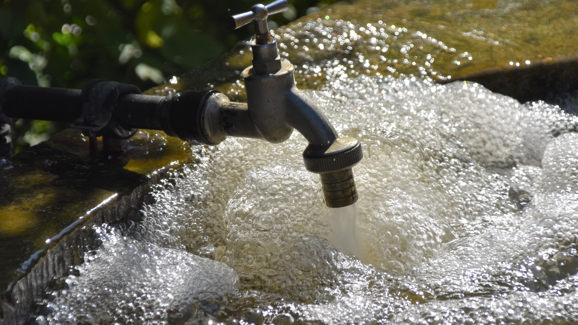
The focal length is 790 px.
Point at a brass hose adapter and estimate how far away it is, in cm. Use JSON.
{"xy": [336, 170], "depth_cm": 43.0}
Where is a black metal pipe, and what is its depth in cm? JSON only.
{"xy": [141, 111], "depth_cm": 48.1}
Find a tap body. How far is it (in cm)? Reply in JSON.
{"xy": [282, 121], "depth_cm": 44.7}
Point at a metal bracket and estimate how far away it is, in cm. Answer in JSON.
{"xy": [103, 114], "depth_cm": 48.3}
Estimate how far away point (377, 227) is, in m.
0.484
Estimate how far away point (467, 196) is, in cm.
52.7
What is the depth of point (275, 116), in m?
0.444
